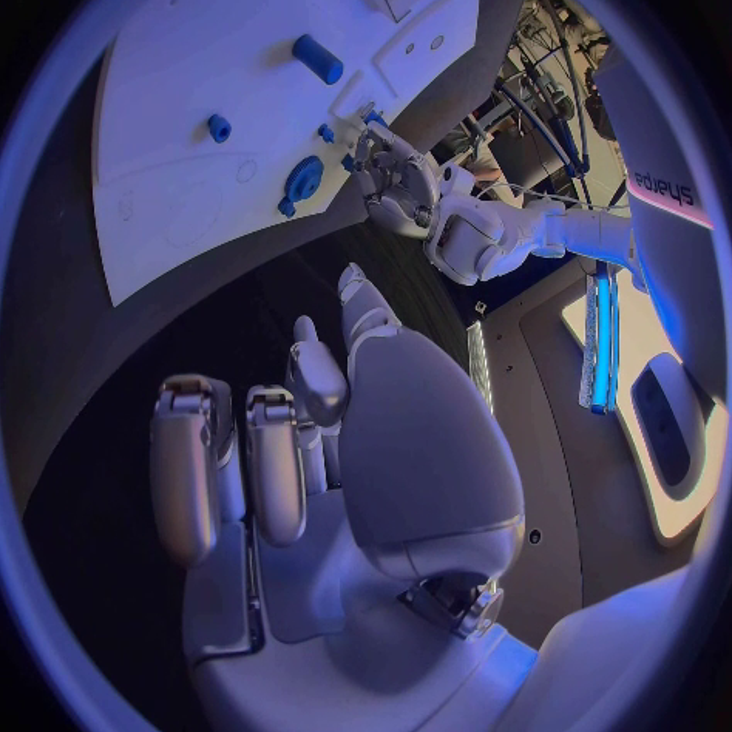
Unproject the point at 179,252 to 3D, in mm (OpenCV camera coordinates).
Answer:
(-188, -93, 148)

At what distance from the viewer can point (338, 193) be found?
38.3cm

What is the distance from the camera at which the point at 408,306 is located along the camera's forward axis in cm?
155.2

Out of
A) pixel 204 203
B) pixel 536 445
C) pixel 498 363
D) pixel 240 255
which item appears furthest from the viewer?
pixel 498 363

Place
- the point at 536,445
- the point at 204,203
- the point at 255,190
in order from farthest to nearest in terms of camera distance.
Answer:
the point at 536,445 > the point at 255,190 > the point at 204,203

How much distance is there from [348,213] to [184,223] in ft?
1.598

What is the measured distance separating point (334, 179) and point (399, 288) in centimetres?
128.4

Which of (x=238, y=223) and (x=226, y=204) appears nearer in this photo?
(x=226, y=204)

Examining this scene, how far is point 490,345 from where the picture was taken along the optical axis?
86.00 inches

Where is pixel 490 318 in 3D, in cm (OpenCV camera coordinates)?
(163.5, -49.2, 244.9)

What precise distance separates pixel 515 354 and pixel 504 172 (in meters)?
1.395

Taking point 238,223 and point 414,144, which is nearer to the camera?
point 238,223

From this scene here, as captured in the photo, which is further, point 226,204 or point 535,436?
point 535,436

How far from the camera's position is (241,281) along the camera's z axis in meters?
0.333

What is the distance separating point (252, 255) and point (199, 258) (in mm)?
121

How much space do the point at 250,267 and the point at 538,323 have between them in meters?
2.540

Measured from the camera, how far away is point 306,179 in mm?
223

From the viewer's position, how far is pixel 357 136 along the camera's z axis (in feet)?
0.783

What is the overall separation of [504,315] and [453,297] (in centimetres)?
69.0

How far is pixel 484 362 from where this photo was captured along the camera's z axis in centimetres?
210.8

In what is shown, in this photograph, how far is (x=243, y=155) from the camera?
13.0cm

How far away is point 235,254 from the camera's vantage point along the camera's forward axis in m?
0.262

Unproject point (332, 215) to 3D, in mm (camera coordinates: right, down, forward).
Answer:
(-80, -300, 464)
